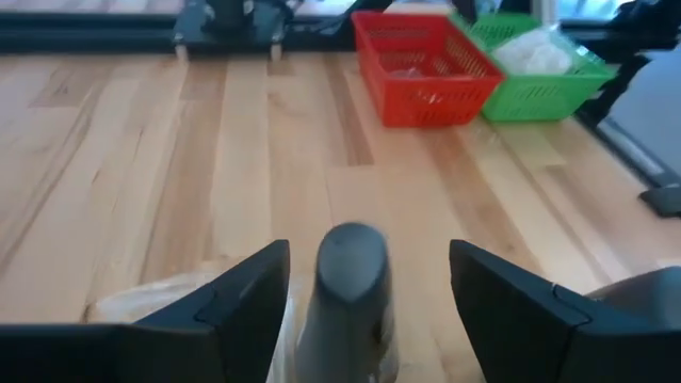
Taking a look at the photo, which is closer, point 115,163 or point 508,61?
point 115,163

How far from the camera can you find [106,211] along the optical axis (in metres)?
0.241

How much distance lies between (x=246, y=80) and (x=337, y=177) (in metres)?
0.177

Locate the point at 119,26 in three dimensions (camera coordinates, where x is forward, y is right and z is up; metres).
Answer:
(0.420, -0.268, 0.201)

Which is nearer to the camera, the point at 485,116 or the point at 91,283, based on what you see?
the point at 91,283

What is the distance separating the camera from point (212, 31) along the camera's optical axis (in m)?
0.401

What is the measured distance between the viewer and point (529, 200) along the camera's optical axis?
0.907 ft

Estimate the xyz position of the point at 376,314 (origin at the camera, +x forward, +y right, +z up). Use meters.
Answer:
(0.097, 0.010, -0.035)

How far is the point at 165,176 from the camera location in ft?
0.882

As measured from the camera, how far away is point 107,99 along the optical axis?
0.335 meters

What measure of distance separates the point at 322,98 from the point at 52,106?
0.834 feet

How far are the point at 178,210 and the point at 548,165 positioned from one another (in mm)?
311

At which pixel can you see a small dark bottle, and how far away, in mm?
(352, 288), 91 mm

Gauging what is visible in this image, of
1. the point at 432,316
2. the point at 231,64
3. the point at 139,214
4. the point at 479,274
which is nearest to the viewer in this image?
the point at 479,274

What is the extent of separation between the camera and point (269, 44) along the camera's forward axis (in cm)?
40.3

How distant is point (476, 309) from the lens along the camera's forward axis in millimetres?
87

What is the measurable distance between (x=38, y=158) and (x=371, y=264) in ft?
1.016

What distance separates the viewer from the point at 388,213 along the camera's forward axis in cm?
25.7
